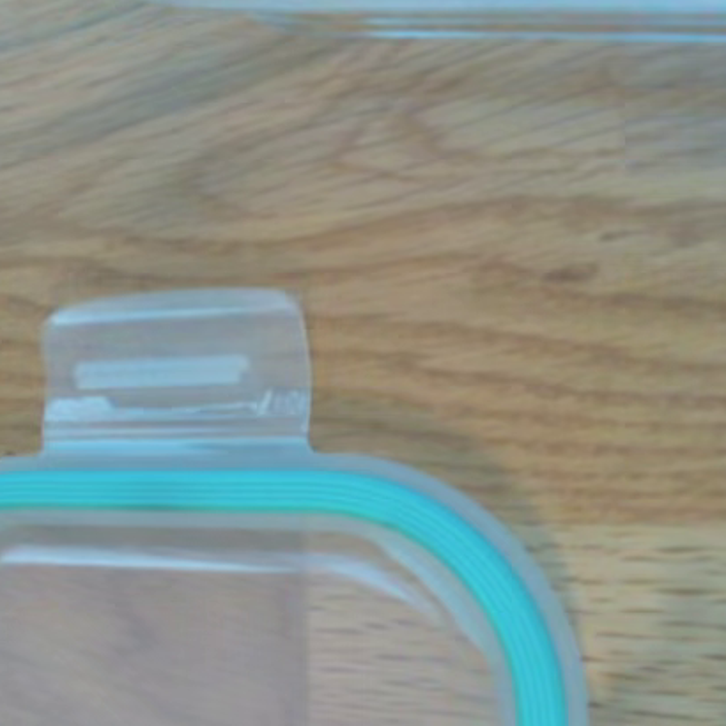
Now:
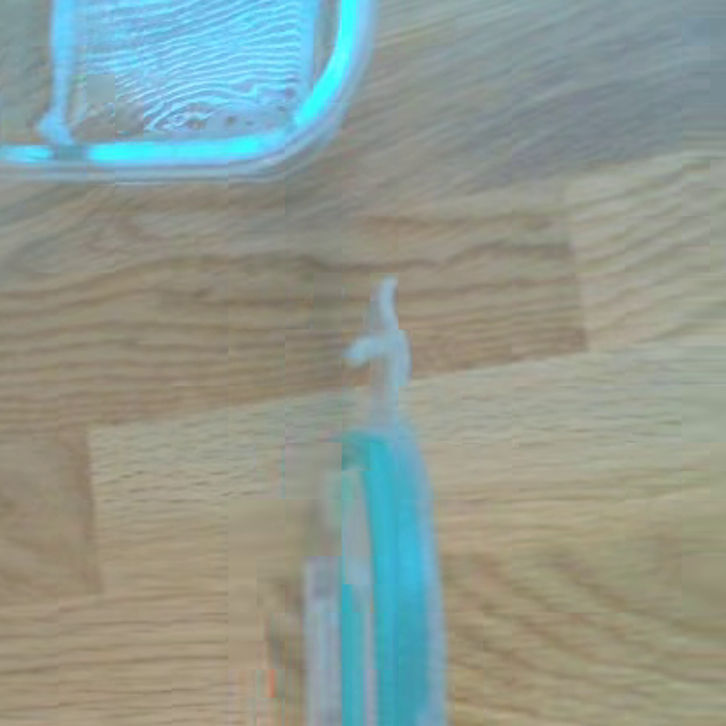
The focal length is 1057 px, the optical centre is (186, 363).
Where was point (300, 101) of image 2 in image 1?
out of view
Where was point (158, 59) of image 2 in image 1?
out of view
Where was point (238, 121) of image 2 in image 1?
out of view
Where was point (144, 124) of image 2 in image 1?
out of view
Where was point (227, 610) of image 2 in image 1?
out of view
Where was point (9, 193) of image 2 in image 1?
[190, 51]
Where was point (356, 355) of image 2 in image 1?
out of view
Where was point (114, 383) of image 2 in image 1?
[362, 436]
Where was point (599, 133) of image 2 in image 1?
out of view
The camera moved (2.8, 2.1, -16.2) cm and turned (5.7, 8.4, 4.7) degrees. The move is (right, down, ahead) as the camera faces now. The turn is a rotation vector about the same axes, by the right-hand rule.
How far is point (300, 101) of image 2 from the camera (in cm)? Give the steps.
Match in image 1: out of view, so can't triangulate
Depth by eye ~ 32.7 cm
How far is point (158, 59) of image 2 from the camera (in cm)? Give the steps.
Match in image 1: out of view, so can't triangulate
Depth by eye ~ 34.2 cm
